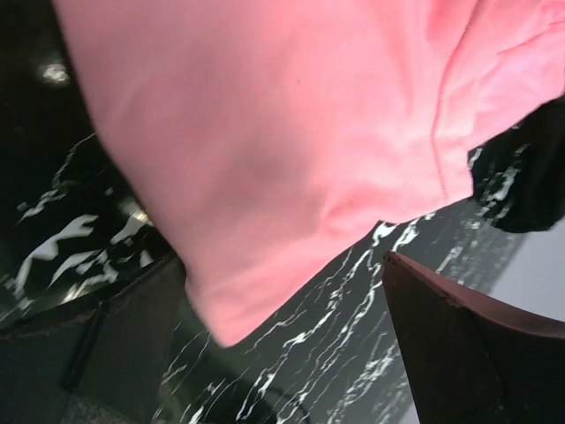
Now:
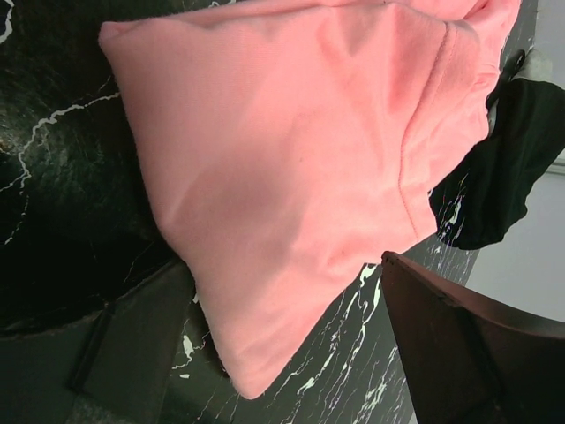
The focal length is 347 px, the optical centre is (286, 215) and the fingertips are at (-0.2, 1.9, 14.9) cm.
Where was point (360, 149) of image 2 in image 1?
[383, 81]
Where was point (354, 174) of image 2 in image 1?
[372, 111]
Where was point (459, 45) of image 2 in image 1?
out of view
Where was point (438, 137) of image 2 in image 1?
[493, 84]
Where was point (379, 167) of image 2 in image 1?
[407, 108]
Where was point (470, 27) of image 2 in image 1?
out of view
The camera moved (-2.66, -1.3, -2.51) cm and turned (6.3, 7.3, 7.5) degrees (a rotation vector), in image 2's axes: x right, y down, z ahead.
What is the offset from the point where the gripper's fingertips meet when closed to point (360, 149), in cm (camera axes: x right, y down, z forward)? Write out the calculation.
Same point in image 1: (383, 81)
Lens distortion: small
With the camera's turn undone = (383, 81) rotated by (-6.3, -7.3, -7.5) degrees = (320, 118)
Disparity in x = 320 - 360 = -40 px
Pixels from centre = 320 - 286 = 34 px
Depth = (focal length * move right - pixels from centre * move ahead) / disparity = (347 * (-2.66) - 34 * (-2.51)) / (-40) = (-923.02 - (-85.34)) / (-40) = -837.68 / (-40) = 20.9 cm
Right of the camera = (x - centre x) * depth / focal length = (360 - 286) * 20.9 / 347 = 4.5 cm
Down from the camera = (y - centre y) * depth / focal length = (149 - 215) * 20.9 / 347 = -4.0 cm
From the fingertips = (right, down, depth) - fingertips = (4.5, -4.0, 20.9) - (-0.2, 1.9, 14.9) = (4.7, -5.9, 6.0) cm
Between the fingers? no
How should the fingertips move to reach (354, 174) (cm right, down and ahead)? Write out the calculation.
Same point in image 1: (372, 111)
Lens distortion: small
With the camera's turn undone = (372, 111) rotated by (-6.3, -7.3, -7.5) degrees = (314, 146)
Disparity in x = 314 - 354 = -40 px
Pixels from centre = 314 - 286 = 28 px
Depth = (focal length * move right - pixels from centre * move ahead) / disparity = (347 * (-2.66) - 28 * (-2.51)) / (-40) = (-923.02 - (-70.28)) / (-40) = -852.74 / (-40) = 21.3 cm
Right of the camera = (x - centre x) * depth / focal length = (354 - 286) * 21.3 / 347 = 4.2 cm
Down from the camera = (y - centre y) * depth / focal length = (174 - 215) * 21.3 / 347 = -2.5 cm
From the fingertips = (right, down, depth) - fingertips = (4.2, -2.5, 21.3) - (-0.2, 1.9, 14.9) = (4.4, -4.4, 6.4) cm
Between the fingers? no
